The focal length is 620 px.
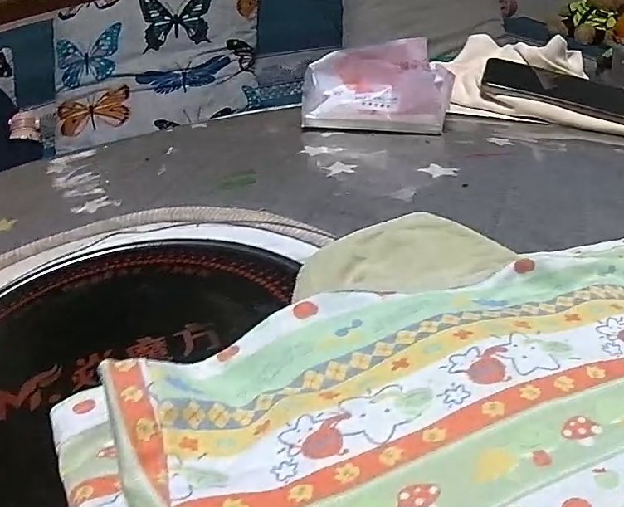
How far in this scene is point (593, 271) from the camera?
273 mm

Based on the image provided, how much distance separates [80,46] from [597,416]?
1.735 metres

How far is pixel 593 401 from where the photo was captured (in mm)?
197

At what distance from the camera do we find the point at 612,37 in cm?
174.0

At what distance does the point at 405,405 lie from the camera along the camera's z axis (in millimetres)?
201

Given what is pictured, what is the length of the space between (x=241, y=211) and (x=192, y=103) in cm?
139.7

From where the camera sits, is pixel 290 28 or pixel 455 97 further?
pixel 290 28

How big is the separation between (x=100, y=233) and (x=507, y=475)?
0.303 metres

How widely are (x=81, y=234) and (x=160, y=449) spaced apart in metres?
0.234

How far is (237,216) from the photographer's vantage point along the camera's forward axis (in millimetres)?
386

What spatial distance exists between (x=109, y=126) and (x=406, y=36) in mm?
924

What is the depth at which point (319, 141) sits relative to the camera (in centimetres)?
50.5

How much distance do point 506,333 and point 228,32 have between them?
1.701 m

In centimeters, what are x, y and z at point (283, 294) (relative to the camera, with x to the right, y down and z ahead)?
(-1.4, 2.1, 31.3)

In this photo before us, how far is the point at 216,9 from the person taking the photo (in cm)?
171.4

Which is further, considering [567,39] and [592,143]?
[567,39]

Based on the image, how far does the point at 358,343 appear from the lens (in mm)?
234

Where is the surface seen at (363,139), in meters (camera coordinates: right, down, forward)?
(0.039, -0.095, 0.507)

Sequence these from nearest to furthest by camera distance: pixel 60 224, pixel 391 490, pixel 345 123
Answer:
pixel 391 490 → pixel 60 224 → pixel 345 123

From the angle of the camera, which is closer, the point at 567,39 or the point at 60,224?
the point at 60,224

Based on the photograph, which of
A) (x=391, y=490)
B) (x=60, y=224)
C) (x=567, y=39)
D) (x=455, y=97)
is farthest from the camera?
(x=567, y=39)

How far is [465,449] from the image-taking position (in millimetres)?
182

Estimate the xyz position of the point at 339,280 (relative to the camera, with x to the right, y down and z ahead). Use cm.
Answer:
(1.3, 1.2, 28.6)
